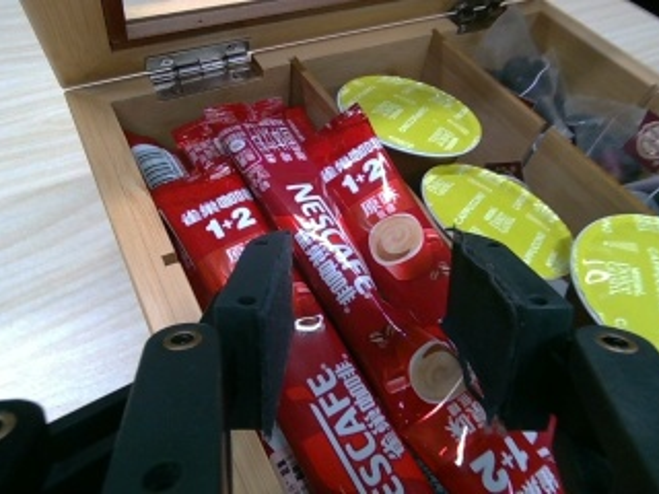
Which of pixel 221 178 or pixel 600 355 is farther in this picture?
pixel 221 178

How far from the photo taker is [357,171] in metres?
0.130

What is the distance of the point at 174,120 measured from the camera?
0.160 meters

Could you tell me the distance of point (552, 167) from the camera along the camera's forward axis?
164 mm

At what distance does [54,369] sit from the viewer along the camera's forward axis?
16.6 centimetres

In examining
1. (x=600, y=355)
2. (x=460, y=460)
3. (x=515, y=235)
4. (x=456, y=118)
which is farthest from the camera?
(x=456, y=118)

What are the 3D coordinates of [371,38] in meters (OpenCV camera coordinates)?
(0.018, -0.087, 0.185)

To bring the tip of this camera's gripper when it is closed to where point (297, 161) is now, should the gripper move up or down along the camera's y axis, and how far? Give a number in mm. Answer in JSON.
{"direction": "up", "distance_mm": 33}

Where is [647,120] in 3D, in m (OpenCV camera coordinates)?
(0.131, -0.052, 0.180)

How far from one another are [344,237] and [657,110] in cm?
16.4

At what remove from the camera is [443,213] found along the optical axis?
12.9 cm

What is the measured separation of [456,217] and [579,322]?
0.044 meters

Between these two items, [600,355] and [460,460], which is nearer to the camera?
[600,355]

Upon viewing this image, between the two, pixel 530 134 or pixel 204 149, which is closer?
pixel 204 149

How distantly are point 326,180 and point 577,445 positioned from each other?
9.2 centimetres

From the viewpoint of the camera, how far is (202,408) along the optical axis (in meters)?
0.049

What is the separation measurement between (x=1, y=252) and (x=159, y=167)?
0.103 m

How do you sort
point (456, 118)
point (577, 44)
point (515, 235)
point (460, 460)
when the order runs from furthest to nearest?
point (577, 44), point (456, 118), point (515, 235), point (460, 460)

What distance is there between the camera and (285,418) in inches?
3.76

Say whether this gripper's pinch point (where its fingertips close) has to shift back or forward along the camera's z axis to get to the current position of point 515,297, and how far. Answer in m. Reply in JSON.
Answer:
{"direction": "back", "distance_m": 0.043}

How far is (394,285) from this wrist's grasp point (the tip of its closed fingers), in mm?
9

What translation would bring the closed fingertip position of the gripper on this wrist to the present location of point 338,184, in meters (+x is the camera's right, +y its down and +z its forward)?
(-0.008, -0.026, 0.018)

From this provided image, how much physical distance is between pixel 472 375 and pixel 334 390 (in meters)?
0.031

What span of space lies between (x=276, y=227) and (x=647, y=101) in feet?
0.581

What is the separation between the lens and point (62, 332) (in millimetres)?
175

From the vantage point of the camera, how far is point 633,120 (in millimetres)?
182

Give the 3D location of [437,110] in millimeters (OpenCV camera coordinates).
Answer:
(39, -50, 162)
